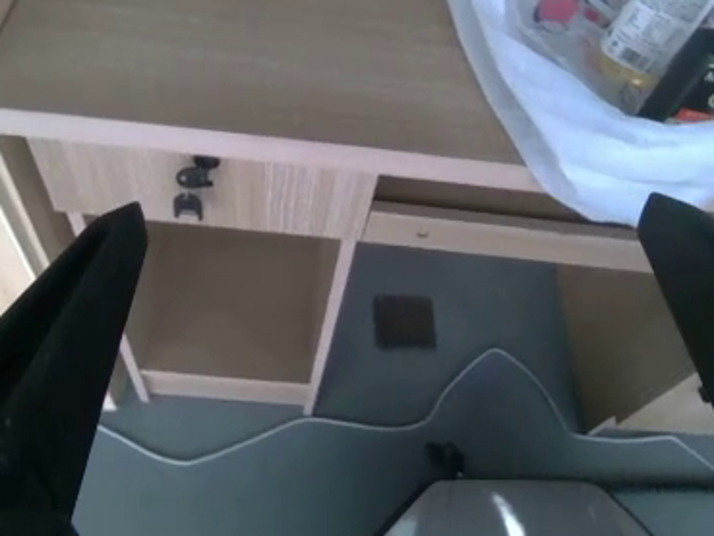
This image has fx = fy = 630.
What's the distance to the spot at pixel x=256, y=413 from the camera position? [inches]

43.1 inches

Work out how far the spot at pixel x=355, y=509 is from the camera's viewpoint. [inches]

40.8 inches

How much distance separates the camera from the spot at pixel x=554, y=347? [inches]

48.8 inches

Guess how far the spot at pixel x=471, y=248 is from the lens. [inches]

24.6 inches

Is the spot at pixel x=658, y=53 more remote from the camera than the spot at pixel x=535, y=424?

Nope

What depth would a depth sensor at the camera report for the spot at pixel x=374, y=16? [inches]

22.8 inches

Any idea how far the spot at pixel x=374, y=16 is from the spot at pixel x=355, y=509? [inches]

30.5 inches

